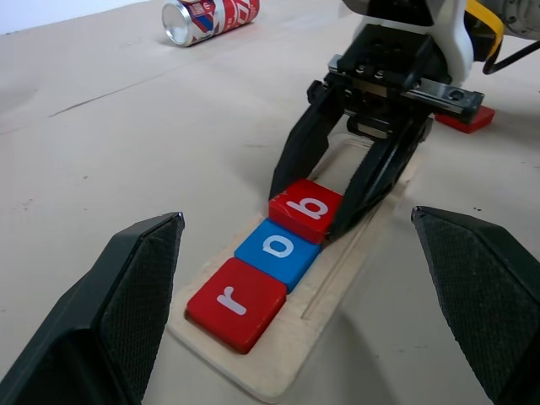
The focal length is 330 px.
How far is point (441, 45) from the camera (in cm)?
15.7
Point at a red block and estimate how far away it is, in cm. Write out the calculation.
Pixel: (240, 299)
Opposite edges: (214, 335), (257, 270)
Span in pixels = √((257 - 214)² + (335 - 270)²) = 78 px
Physical span ≈ 3.2 cm
Distance from the camera = focal length × physical span / span in pixels = 330 × 3.2 / 78 = 13.5 cm
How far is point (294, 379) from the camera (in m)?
0.12
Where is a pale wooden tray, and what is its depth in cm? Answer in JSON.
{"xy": [268, 369], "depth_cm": 11.9}
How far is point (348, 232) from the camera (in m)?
0.17
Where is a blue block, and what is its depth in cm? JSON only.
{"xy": [272, 249], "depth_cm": 15.3}
